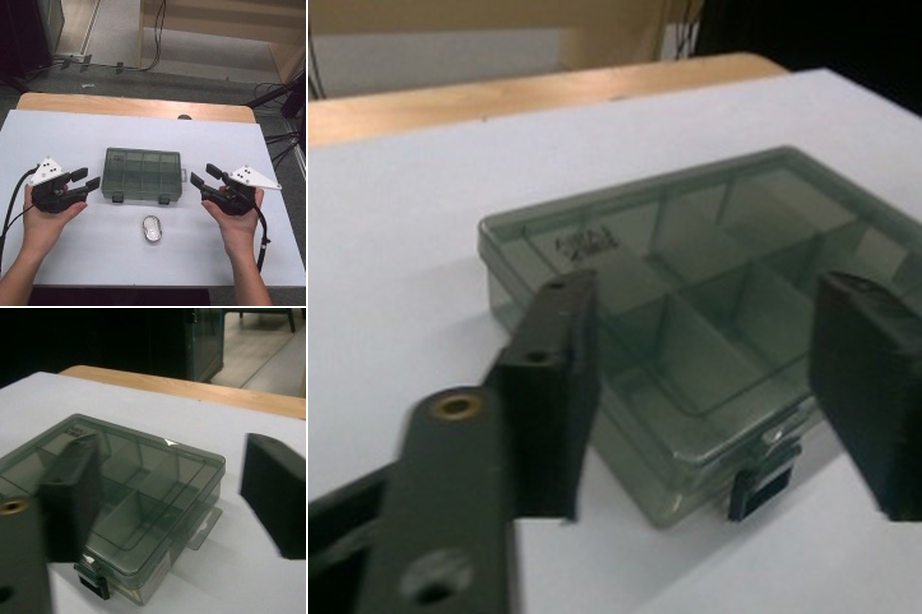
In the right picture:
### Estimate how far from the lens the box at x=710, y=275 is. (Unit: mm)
226 mm

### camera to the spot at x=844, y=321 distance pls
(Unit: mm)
89 mm

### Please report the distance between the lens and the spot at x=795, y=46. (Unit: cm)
126.4 cm

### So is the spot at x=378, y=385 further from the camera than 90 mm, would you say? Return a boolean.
true

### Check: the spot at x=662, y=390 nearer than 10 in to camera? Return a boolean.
true

